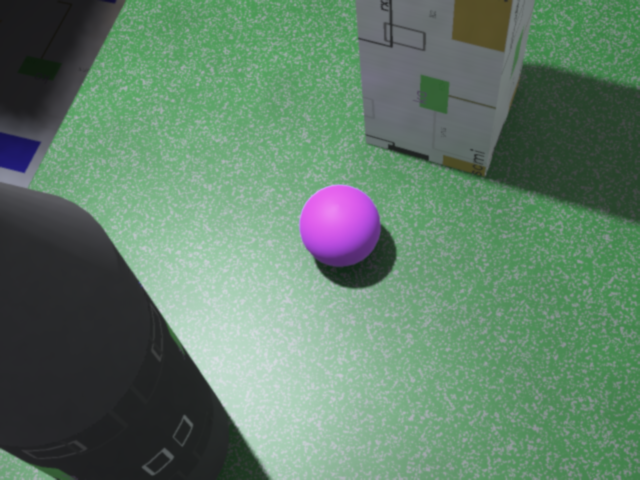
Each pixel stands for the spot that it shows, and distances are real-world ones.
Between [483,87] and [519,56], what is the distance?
0.195 ft

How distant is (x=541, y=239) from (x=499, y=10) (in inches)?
5.71

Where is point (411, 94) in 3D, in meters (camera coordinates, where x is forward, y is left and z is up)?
(0.441, -0.047, 0.074)

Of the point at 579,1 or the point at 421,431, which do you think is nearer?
the point at 421,431

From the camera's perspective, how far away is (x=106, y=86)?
536mm

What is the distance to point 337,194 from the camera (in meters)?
0.439

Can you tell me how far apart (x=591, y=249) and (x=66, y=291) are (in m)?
0.304

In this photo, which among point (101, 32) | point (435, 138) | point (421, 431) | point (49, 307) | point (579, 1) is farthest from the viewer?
point (101, 32)

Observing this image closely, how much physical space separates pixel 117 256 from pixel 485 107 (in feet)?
0.734

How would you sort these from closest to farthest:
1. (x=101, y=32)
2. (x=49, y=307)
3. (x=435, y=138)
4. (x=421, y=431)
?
(x=49, y=307), (x=421, y=431), (x=435, y=138), (x=101, y=32)

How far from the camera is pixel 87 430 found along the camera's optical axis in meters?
0.284

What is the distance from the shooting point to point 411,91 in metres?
0.439

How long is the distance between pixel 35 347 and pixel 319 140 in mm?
289

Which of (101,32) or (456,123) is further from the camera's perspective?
(101,32)

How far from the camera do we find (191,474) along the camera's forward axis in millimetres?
386

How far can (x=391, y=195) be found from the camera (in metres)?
0.483

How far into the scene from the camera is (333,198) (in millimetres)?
437

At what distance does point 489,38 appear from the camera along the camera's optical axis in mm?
382

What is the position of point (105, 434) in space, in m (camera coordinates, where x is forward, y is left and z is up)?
(0.295, 0.073, -0.067)

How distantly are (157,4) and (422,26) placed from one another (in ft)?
0.774

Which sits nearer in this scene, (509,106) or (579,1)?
(509,106)

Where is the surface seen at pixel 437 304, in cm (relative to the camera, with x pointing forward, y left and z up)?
(45.2, -6.2, -3.4)

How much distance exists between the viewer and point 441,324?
1.465 ft
